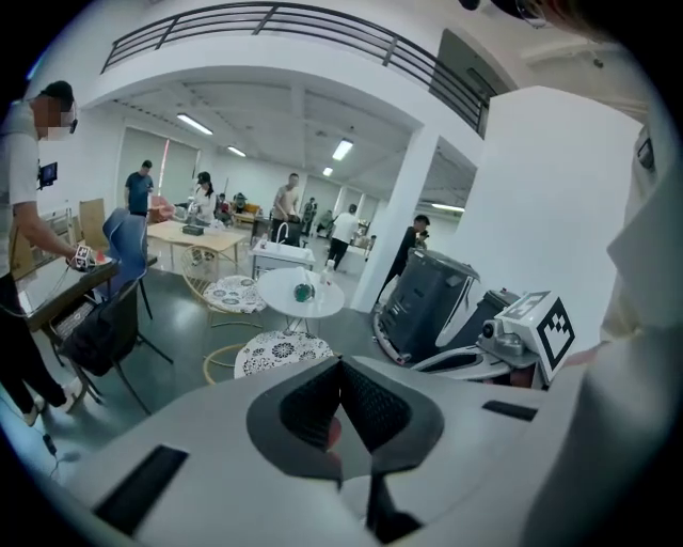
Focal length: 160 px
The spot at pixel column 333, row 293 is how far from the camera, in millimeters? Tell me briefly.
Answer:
Looking through the camera, the spot at pixel column 333, row 293 is about 947 mm away.
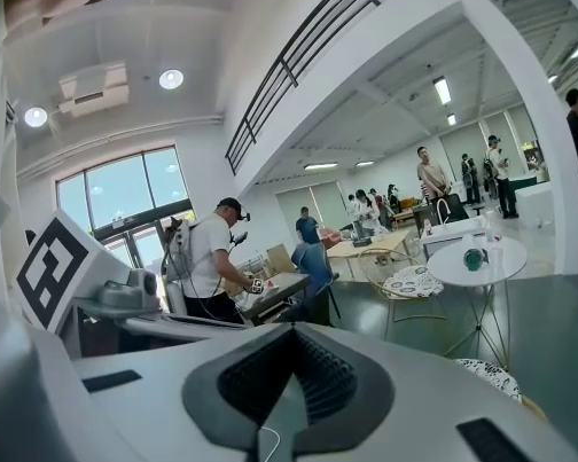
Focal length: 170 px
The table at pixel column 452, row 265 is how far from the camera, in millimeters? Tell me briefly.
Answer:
Looking through the camera, the table at pixel column 452, row 265 is about 617 mm away.
